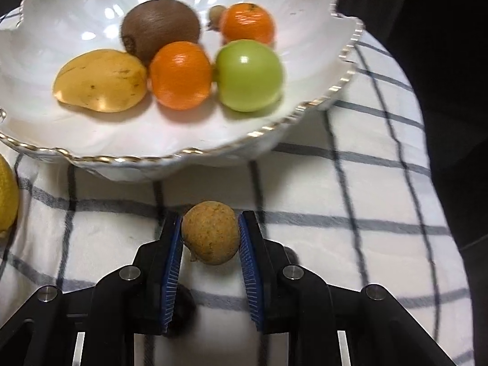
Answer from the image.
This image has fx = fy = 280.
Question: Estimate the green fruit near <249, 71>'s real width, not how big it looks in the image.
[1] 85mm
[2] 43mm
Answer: [2] 43mm

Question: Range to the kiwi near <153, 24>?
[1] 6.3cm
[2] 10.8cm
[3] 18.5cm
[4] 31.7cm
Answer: [3] 18.5cm

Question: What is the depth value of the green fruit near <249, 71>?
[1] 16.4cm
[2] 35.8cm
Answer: [1] 16.4cm

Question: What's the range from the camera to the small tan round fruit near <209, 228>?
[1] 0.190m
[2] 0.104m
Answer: [2] 0.104m

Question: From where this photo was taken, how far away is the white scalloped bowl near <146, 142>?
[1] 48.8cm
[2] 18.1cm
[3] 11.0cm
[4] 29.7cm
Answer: [2] 18.1cm

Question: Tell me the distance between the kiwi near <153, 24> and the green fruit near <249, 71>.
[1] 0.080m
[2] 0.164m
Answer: [1] 0.080m

